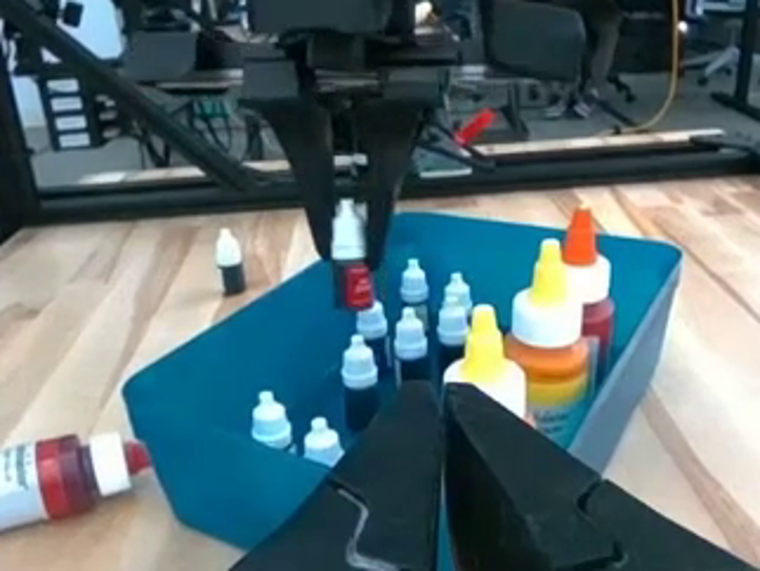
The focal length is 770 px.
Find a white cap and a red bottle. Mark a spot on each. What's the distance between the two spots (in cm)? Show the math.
White cap: at (270, 416), depth ~ 34.2 cm
Red bottle: at (43, 482), depth ~ 32.9 cm
Offset in the image plane ~ 10.0 cm
Depth offset = 34.2 - 32.9 = 1.3 cm
Distance = sqrt(offset in the image plane**2 + depth offset**2) = sqrt(10.0**2 + 1.3**2) = 10.1 cm
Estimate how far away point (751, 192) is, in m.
0.695
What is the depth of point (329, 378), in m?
0.442
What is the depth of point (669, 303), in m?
0.384
